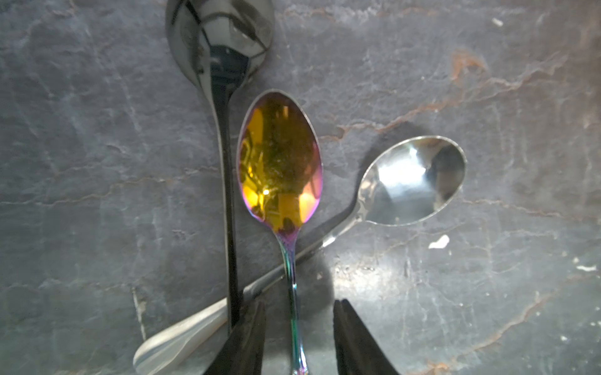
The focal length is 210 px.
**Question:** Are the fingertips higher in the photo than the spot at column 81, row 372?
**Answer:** Yes.

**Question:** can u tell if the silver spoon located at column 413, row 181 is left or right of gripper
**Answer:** Right, that's it.

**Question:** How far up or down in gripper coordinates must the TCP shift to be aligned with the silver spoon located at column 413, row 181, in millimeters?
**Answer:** It's 46 mm up in the gripper's frame.

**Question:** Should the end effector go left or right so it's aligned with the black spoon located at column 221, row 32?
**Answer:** For the black spoon located at column 221, row 32, it's left.

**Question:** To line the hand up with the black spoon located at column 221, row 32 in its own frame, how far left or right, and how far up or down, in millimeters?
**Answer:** You'd move 27 mm left and 101 mm up.

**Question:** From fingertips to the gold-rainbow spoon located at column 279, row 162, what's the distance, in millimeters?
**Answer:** About 62 mm straight-line.

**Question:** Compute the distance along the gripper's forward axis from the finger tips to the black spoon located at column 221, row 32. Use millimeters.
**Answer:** 27 mm from the fingertips.

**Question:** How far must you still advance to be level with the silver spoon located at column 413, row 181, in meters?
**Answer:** Around 0.029 m to go.

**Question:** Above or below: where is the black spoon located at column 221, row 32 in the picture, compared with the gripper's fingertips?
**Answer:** The black spoon located at column 221, row 32 appears above the gripper's fingertips in the picture.

